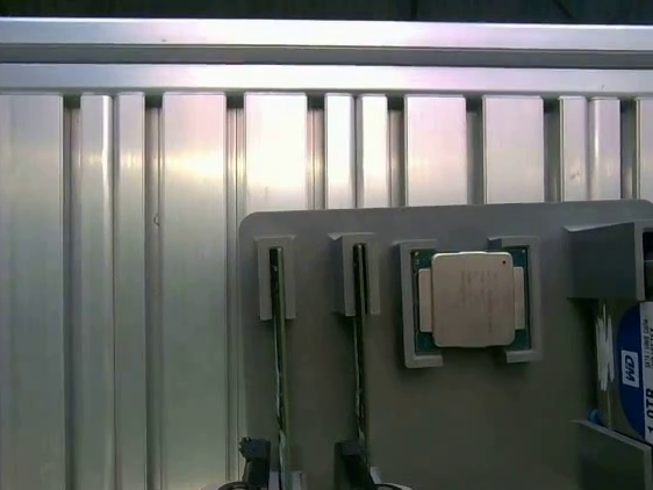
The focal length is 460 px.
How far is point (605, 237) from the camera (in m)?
0.200
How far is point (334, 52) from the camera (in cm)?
22.8
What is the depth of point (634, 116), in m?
0.233
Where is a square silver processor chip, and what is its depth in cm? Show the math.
Position in the image: (473, 312)
Endpoints: (473, 252), (473, 346)
Size in pixels = 346 - 252 = 94 px
Actual size ~ 4.3 cm
Depth = focal length * actual size / size in pixels = 460 * 4.3 / 94 = 21.0 cm
